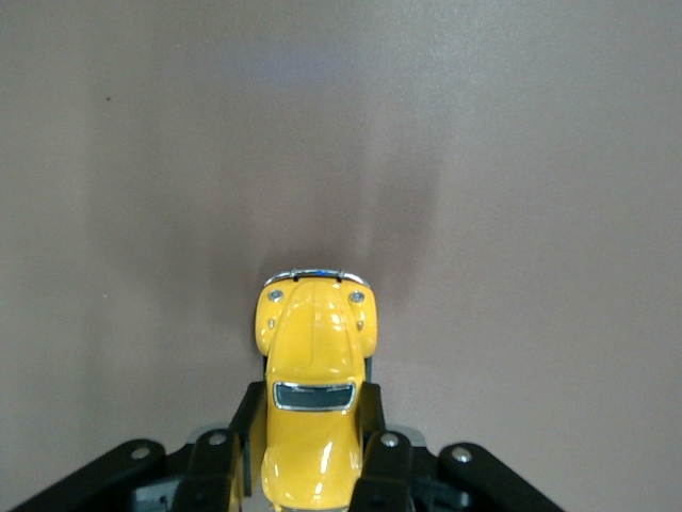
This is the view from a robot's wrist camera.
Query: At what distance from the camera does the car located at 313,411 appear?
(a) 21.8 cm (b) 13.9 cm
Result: (b) 13.9 cm
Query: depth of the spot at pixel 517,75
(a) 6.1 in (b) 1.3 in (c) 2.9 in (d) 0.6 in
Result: (a) 6.1 in
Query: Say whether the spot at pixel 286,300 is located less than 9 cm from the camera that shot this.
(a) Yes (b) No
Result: (b) No
